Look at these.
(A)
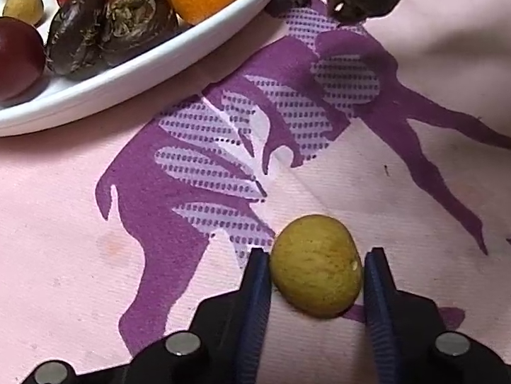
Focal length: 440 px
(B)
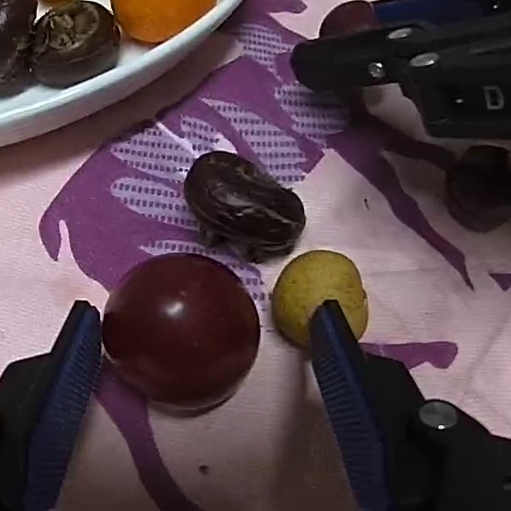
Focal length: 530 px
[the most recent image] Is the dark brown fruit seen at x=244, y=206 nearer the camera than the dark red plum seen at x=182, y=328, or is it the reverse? Should be the dark red plum.
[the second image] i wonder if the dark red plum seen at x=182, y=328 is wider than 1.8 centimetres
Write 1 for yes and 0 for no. 1
